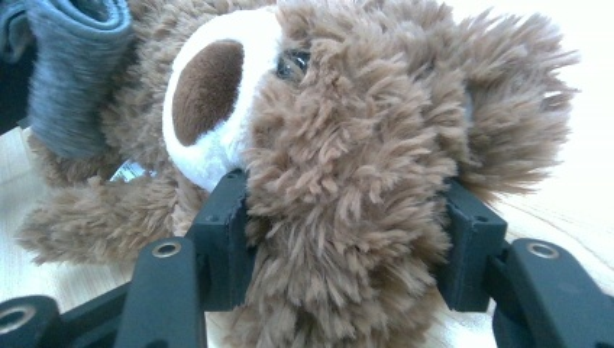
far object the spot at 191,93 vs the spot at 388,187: the spot at 191,93
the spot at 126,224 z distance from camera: 16.7 cm
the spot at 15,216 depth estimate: 24.7 cm
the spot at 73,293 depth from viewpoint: 17.7 cm
